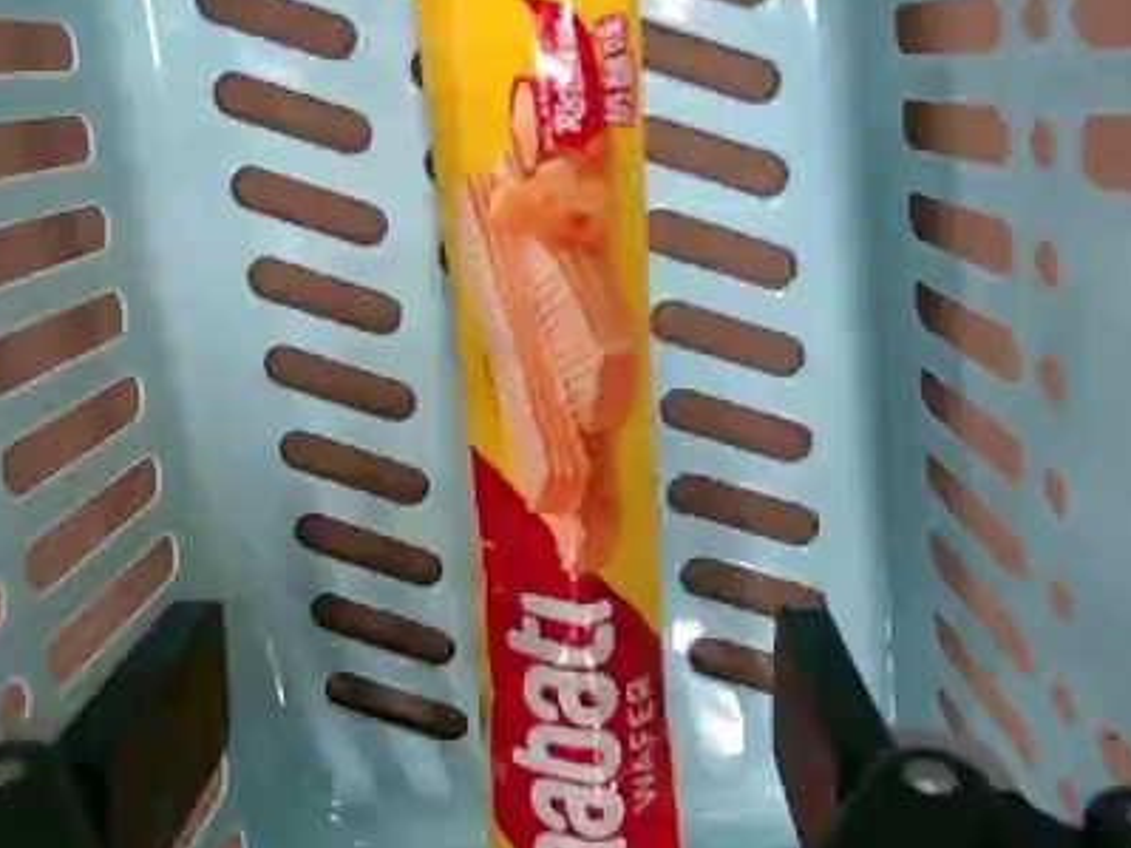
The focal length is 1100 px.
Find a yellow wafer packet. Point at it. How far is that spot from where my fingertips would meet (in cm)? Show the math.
Where the fingertips would meet: pixel (504, 636), depth ≈ 15.6 cm
Yellow wafer packet: pixel (545, 438), depth ≈ 16.2 cm
Forward = object depth - fingertip depth = 16.2 - 15.6 = 0.6 cm
Right of the fingertips ≈ 0.6 cm
Down from the fingertips ≈ -2.7 cm
Straight-line distance = √(forward² + right² + down²) = √(0.6² + 0.6² + (-2.7)²) = 2.8 cm
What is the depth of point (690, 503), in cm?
27.1
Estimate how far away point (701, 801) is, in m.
0.283
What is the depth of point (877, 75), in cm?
23.9
